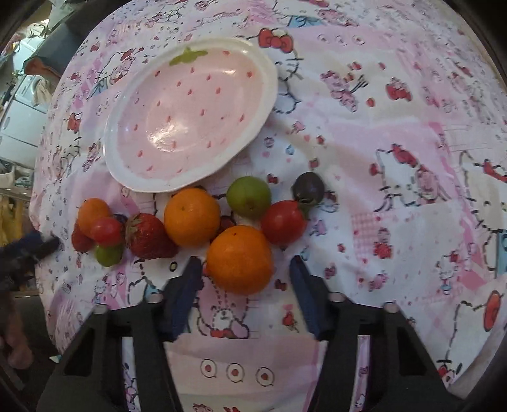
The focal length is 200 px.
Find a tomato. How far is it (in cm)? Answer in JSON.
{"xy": [284, 223], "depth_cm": 11.9}
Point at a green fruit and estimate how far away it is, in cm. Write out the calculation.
Location: (249, 196)
Edges: (236, 213), (262, 180)
Span in pixels = sqrt((262 - 236)^2 + (213 - 180)^2) = 42 px
Real span ≈ 3.0 cm
Distance from the camera = focal length * real span / span in pixels = 200 * 3.0 / 42 = 14.3 cm
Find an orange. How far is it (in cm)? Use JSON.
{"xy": [238, 259], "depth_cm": 10.3}
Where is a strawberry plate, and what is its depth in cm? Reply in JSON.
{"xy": [187, 113], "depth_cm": 18.2}
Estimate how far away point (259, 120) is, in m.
0.139
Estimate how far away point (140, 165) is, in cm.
17.5
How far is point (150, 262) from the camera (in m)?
0.149
